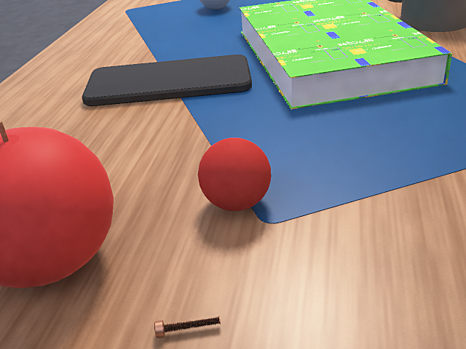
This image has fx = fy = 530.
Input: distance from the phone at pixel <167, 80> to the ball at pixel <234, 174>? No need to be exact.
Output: The 3D distance between the phone at pixel <167, 80> and the ball at pixel <234, 174> comes to 20 cm.
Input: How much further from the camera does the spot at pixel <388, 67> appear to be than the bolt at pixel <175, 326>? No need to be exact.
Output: From the camera, the spot at pixel <388, 67> is more distant than the bolt at pixel <175, 326> by 18 cm.
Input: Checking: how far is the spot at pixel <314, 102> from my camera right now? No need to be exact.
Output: The distance between the camera and the spot at pixel <314, 102> comes out to 42 cm.
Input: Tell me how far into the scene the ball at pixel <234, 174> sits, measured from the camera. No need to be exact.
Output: The picture puts the ball at pixel <234, 174> at a depth of 29 cm.
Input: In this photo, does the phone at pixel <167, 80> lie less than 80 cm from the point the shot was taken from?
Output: yes
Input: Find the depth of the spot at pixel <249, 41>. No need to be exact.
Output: Judging by eye, the spot at pixel <249, 41> is 54 cm from the camera.
